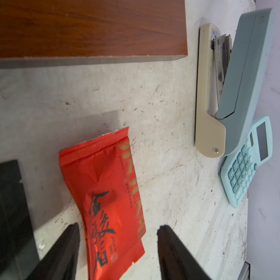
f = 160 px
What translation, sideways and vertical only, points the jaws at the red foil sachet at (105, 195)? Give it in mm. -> left by 10 mm, then up by 11 mm
